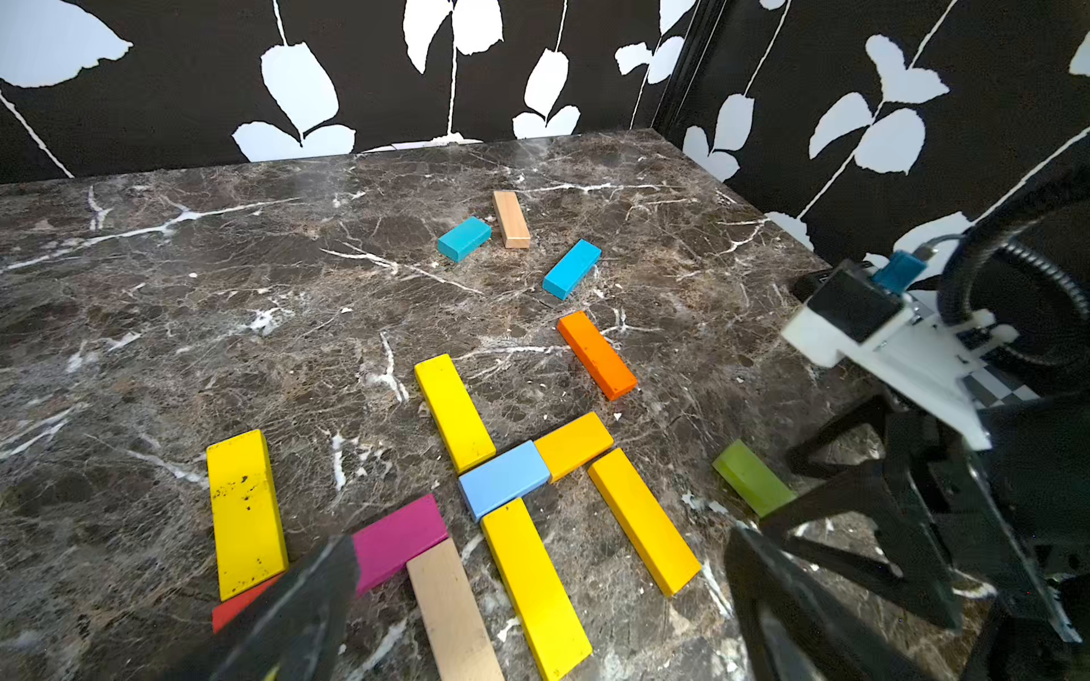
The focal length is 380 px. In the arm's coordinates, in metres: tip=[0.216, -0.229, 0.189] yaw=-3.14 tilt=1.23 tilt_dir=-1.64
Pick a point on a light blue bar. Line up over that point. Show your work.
Light blue bar: pixel (508, 476)
Going straight down, the gripper lands at: (477, 636)
Gap right in the picture ≈ 0.012 m
Gap up in the picture ≈ 0.085 m
Picture right, in the arm's axes = (cos(yaw), sin(yaw)) = (cos(-3.14), sin(-3.14)) = (-1.000, -0.002)
Picture up, in the arm's axes = (-sin(yaw), cos(yaw)) = (0.002, -1.000)
Move = gap right × picture right + gap up × picture up = 0.012 × (-1.000, -0.002) + 0.085 × (0.002, -1.000) = (-0.012, -0.085) m
Goal = tip + move = (0.216, -0.229) + (-0.012, -0.085) = (0.204, -0.314) m
Distance to move = √((-0.012)² + (-0.085)²) = 0.086 m
Already lined up (within 0.02 m)? 0.086 ≥ 0.02, so no
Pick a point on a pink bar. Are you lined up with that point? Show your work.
Pink bar: pixel (410, 530)
Going straight down, the gripper lands at: (477, 636)
Gap right in the picture ≈ -0.047 m
Gap up in the picture ≈ 0.048 m
Picture right, in the arm's axes = (cos(yaw), sin(yaw)) = (cos(-3.14), sin(-3.14)) = (-1.000, -0.002)
Picture up, in the arm's axes = (-sin(yaw), cos(yaw)) = (0.002, -1.000)
Move = gap right × picture right + gap up × picture up = -0.047 × (-1.000, -0.002) + 0.048 × (0.002, -1.000) = (0.047, -0.048) m
Goal = tip + move = (0.216, -0.229) + (0.047, -0.048) = (0.263, -0.277) m
Distance to move = √(0.047² + (-0.048)²) = 0.067 m
Lined up (within 0.02 m)? 0.067 ≥ 0.02, so no
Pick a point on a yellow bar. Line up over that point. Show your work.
Yellow bar: pixel (554, 632)
Going straight down, the gripper lands at: (477, 636)
Gap right in the picture ≈ 0.043 m
Gap up in the picture ≈ 0.002 m
Picture right, in the arm's axes = (cos(yaw), sin(yaw)) = (cos(-3.14), sin(-3.14)) = (-1.000, -0.002)
Picture up, in the arm's axes = (-sin(yaw), cos(yaw)) = (0.002, -1.000)
Move = gap right × picture right + gap up × picture up = 0.043 × (-1.000, -0.002) + 0.002 × (0.002, -1.000) = (-0.043, -0.002) m
Goal = tip + move = (0.216, -0.229) + (-0.043, -0.002) = (0.173, -0.231) m
Distance to move = √((-0.043)² + (-0.002)²) = 0.043 m
Already lined up (within 0.02 m)? 0.043 ≥ 0.02, so no
